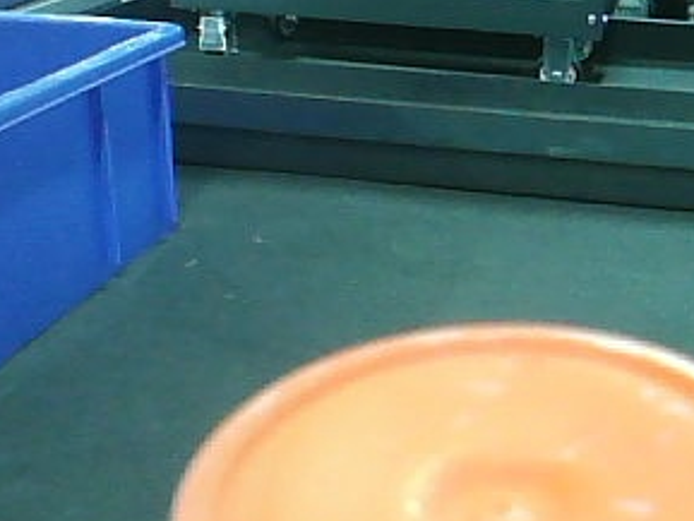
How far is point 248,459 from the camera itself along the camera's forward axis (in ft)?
0.315

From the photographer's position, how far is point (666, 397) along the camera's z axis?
0.097 meters

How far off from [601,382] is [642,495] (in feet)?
0.047

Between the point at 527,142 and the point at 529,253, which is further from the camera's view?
the point at 527,142

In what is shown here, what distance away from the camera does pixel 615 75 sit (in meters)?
1.657

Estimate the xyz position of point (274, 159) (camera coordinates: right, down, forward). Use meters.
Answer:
(-0.069, -0.098, 1.184)

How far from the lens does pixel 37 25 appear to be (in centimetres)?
100.3

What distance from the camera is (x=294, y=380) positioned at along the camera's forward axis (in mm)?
104

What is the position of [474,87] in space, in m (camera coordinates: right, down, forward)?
(0.126, -0.172, 1.182)

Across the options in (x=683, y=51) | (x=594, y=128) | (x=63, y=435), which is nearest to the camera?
(x=63, y=435)

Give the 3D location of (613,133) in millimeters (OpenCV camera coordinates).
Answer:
(242, -116, 1068)

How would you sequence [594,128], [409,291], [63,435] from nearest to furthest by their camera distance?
[63,435] < [409,291] < [594,128]

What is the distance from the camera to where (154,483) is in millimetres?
689

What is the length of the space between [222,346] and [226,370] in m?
0.037

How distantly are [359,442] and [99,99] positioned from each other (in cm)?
83.3

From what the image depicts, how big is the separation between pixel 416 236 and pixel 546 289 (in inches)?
5.81

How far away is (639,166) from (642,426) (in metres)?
1.008

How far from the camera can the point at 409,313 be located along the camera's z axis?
0.888 m

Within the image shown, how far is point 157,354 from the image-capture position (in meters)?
0.837

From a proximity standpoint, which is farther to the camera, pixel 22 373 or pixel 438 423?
pixel 22 373

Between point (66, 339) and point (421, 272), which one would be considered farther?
point (421, 272)

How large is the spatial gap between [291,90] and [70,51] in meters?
0.281

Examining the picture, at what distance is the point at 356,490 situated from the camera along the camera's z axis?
9.2cm
